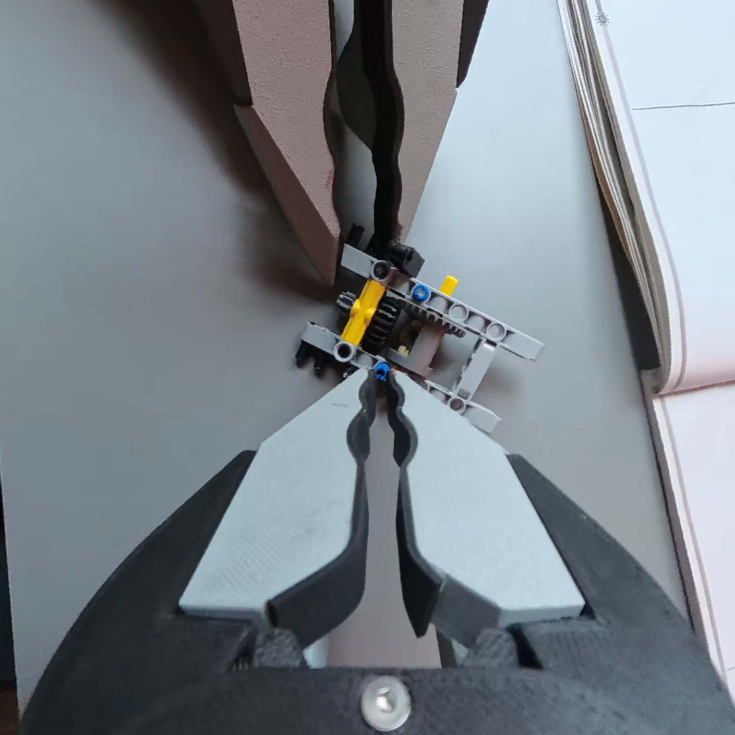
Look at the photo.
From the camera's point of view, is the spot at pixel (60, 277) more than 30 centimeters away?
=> No.
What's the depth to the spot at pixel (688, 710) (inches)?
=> 1.8 inches.
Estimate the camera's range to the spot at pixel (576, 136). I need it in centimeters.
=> 19.4 centimeters.
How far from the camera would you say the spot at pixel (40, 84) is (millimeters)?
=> 181 millimeters.
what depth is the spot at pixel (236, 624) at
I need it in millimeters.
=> 59 millimeters.
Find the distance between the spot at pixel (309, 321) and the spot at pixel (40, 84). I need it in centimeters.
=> 13.6 centimeters.
